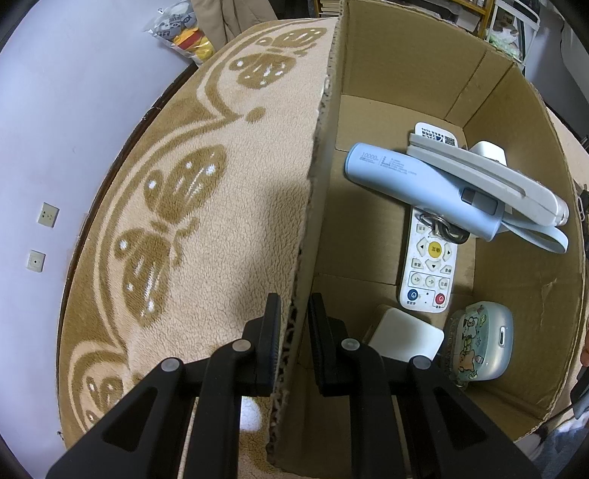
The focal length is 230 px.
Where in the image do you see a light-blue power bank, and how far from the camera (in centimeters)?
(417, 186), 11.9 centimeters

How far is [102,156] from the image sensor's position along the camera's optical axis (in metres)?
0.684

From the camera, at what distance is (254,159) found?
201 mm

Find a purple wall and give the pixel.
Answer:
(70, 107)

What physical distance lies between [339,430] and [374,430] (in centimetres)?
13.3

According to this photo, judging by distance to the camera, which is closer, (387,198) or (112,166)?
(387,198)

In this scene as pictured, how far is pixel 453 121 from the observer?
16.9cm

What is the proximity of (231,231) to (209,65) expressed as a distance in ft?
1.018

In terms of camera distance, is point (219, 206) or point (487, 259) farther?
point (219, 206)

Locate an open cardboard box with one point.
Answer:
(319, 205)

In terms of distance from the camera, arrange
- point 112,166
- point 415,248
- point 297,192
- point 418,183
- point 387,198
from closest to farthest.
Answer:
point 418,183 → point 415,248 → point 387,198 → point 297,192 → point 112,166

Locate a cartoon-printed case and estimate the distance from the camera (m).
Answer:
[481,341], 0.092 m

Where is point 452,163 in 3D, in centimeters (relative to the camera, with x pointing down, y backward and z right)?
(-4.1, -9.9, 8.4)

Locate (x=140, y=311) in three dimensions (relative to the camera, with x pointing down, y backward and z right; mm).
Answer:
(71, -186, -152)

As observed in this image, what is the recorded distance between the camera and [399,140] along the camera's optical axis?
0.559 ft

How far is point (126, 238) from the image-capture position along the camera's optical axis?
0.695ft

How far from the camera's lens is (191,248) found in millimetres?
190

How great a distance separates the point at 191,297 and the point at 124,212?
148 millimetres

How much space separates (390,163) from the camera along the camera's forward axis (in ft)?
0.422

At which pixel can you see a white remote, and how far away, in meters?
[428,266], 0.138 meters

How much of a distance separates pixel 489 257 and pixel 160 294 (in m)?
0.279

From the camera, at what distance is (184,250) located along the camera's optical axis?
191 millimetres
